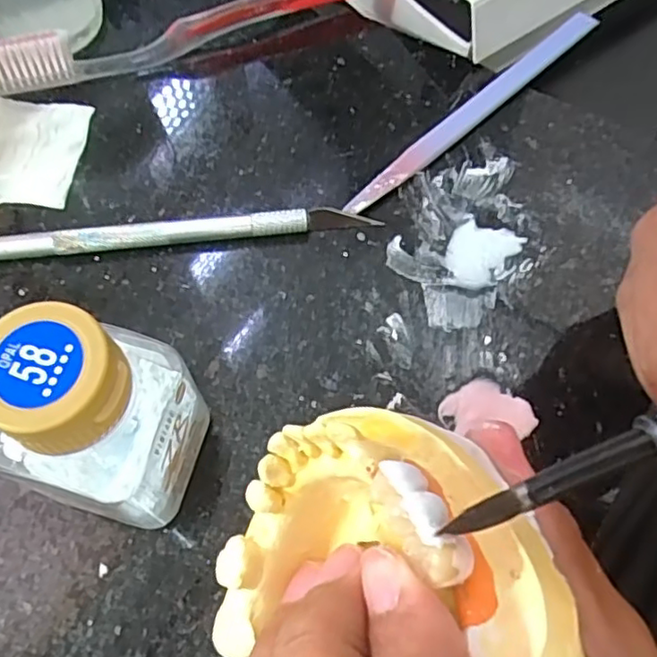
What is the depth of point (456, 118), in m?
0.239
